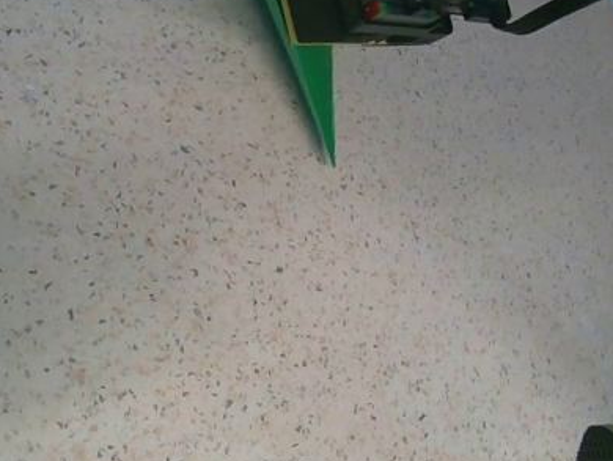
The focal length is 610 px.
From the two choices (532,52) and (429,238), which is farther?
(532,52)

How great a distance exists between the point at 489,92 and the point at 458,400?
0.793ft

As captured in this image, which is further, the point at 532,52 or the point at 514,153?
the point at 532,52

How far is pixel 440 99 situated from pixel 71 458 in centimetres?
32.7

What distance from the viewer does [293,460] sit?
10.75 inches

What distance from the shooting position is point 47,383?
22.3 cm

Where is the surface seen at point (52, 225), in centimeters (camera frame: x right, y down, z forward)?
(-10.3, -0.2, 24.2)

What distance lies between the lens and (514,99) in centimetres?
49.0

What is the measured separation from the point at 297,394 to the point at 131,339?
8.4cm

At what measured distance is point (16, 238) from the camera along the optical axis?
23.2 centimetres

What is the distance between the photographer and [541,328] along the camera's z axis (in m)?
0.413

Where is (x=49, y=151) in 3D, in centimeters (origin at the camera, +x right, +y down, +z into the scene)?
(-10.8, -3.3, 25.1)

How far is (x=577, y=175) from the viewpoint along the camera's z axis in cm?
50.9

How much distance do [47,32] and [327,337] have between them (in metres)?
0.195

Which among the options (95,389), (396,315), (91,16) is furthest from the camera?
(396,315)

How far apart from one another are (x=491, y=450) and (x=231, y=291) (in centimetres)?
18.0

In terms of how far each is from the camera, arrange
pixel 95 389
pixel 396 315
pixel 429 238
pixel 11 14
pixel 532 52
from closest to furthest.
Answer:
pixel 95 389, pixel 11 14, pixel 396 315, pixel 429 238, pixel 532 52

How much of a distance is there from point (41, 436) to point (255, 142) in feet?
0.569

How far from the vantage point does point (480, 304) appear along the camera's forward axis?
0.384m

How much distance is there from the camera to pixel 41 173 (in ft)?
0.808

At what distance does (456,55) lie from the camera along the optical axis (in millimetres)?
461

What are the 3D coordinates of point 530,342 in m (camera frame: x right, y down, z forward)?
(0.144, 0.072, 0.402)

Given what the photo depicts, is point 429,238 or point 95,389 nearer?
point 95,389
